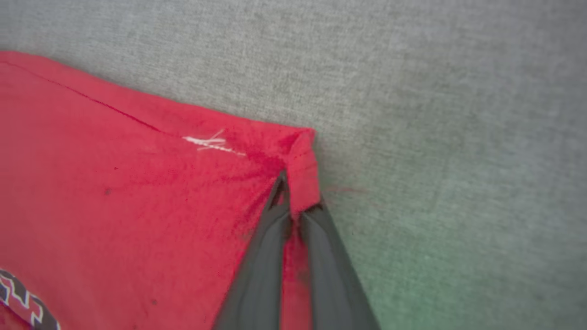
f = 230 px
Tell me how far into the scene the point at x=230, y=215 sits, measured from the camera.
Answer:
about 10.0 centimeters
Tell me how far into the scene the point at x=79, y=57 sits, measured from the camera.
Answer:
about 11.7 centimeters
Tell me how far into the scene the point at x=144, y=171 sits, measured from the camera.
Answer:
about 11.0 centimeters
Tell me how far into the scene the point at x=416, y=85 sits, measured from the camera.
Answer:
about 8.3 centimeters
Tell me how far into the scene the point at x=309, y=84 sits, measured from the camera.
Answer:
about 9.1 centimeters
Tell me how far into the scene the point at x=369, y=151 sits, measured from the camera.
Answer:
about 8.7 centimeters
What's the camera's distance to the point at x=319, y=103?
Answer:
about 9.0 centimeters
